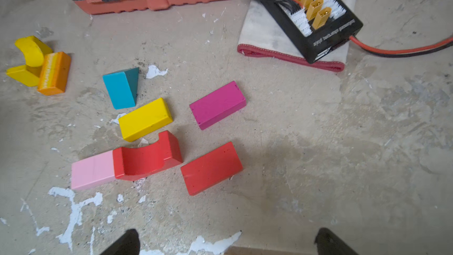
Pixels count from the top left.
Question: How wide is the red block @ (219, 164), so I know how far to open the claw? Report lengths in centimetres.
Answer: Roughly 3.0cm.

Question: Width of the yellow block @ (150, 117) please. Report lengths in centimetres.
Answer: About 3.1cm, judging by the image.

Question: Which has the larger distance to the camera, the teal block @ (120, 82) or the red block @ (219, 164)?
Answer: The teal block, by depth.

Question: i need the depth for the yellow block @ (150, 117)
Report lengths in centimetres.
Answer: Somewhere near 21.2cm.

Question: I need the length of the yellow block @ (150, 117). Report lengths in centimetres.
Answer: Somewhere around 6.1cm.

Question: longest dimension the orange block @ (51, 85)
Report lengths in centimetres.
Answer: Roughly 6.0cm at its longest.

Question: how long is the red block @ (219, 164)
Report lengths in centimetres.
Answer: I make the red block @ (219, 164) about 5.9cm.

